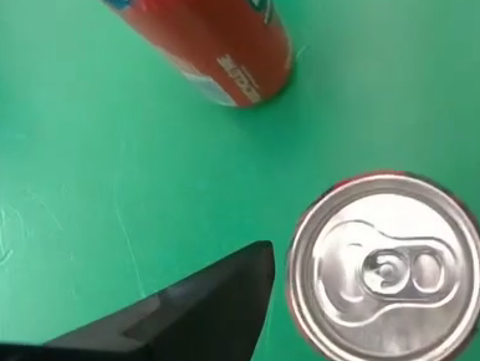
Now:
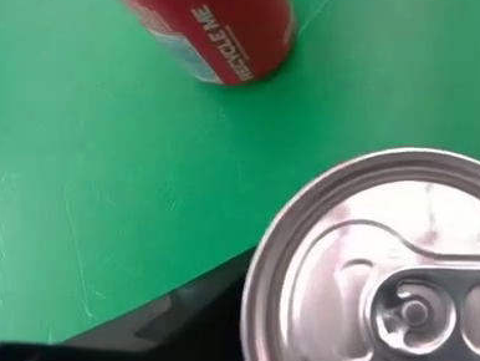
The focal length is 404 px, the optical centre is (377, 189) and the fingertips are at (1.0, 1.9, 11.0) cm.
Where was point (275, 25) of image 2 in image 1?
[278, 58]
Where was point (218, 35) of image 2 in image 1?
[235, 73]
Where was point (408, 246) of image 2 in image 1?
[382, 233]
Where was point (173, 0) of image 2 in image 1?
[202, 52]
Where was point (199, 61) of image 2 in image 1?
[220, 92]
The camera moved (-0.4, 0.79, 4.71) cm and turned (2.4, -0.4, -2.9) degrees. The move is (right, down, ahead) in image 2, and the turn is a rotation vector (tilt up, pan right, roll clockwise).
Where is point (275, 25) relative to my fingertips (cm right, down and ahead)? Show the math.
Same point in image 1: (278, 58)
Lens distortion: small
With the camera's turn undone = (278, 58) rotated by (-2.4, 0.4, 2.9) degrees = (288, 72)
Parallax in y = 72 - 25 = 47 px
Pixels from centre = 72 - 189 = -117 px
Depth = (focal length × move down - pixels from centre × move ahead) / parallax = (404 × 0.79 - (-117) × 4.71) / 47 = (319.16 - (-551.07)) / 47 = 870.23 / 47 = 18.5 cm
Right of the camera = (x - centre x) × depth / focal length = (275 - 377) × 18.5 / 404 = -4.7 cm
Down from the camera = (y - centre y) × depth / focal length = (25 - 189) × 18.5 / 404 = -7.5 cm
From the fingertips = (right, down, depth) - fingertips = (-4.7, -7.5, 18.5) - (1.0, 1.9, 11.0) = (-5.7, -9.4, 7.5) cm
Is that point where the fingertips would close? no
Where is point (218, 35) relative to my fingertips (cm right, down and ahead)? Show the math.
Same point in image 1: (235, 73)
Lens distortion: small
With the camera's turn undone = (235, 73) rotated by (-2.4, 0.4, 2.9) degrees = (245, 85)
Parallax in y = 85 - 35 = 50 px
Pixels from centre = 85 - 189 = -104 px
Depth = (focal length × move down - pixels from centre × move ahead) / parallax = (404 × 0.79 - (-104) × 4.71) / 50 = (319.16 - (-489.84)) / 50 = 809 / 50 = 16.2 cm
Right of the camera = (x - centre x) × depth / focal length = (218 - 377) × 16.2 / 404 = -6.4 cm
Down from the camera = (y - centre y) × depth / focal length = (35 - 189) × 16.2 / 404 = -6.2 cm
From the fingertips = (right, down, depth) - fingertips = (-6.4, -6.2, 16.2) - (1.0, 1.9, 11.0) = (-7.4, -8.1, 5.2) cm
Is that point where the fingertips would close? no
